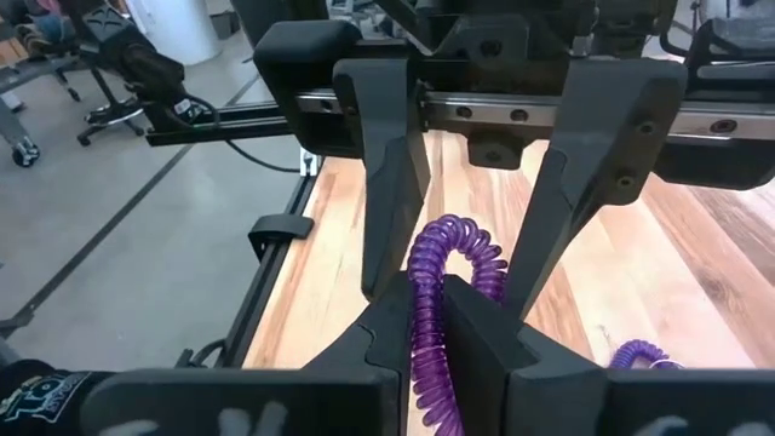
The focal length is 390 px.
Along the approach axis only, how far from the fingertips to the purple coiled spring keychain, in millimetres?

9 millimetres

